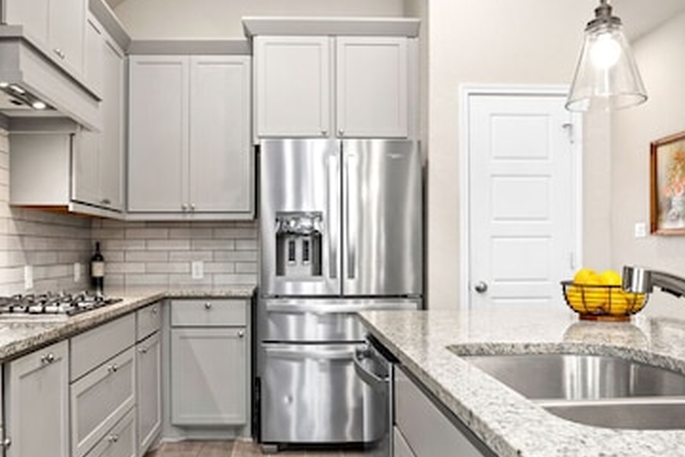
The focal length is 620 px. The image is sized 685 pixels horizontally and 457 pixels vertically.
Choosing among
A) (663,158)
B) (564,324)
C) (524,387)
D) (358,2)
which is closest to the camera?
(524,387)

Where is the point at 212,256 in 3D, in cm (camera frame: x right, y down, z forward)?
(-89, 19, 418)

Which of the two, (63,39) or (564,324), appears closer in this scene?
(564,324)

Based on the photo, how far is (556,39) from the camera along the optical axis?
370cm

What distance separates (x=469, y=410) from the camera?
0.89 m

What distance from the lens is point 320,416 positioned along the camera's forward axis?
3456mm

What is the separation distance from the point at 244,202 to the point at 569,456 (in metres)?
3.37

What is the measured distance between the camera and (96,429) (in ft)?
7.68

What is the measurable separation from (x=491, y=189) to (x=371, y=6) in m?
1.66

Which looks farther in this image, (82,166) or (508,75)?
(508,75)

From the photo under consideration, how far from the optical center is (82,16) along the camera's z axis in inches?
102

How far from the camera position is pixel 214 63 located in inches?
155

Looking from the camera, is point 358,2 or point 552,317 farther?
point 358,2

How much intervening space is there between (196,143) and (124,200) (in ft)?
1.90

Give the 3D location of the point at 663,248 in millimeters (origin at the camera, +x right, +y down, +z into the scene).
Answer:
(2621, 172, 5205)

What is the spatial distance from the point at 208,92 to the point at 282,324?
1552mm

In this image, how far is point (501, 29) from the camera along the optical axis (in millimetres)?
3684

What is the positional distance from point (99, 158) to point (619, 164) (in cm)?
480

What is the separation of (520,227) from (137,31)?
288 centimetres

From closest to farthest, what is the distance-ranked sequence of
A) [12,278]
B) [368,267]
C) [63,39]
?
[63,39] → [12,278] → [368,267]

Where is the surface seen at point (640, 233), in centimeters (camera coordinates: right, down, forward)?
(262, 5, 560)

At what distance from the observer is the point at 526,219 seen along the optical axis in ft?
11.9

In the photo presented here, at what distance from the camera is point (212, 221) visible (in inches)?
164
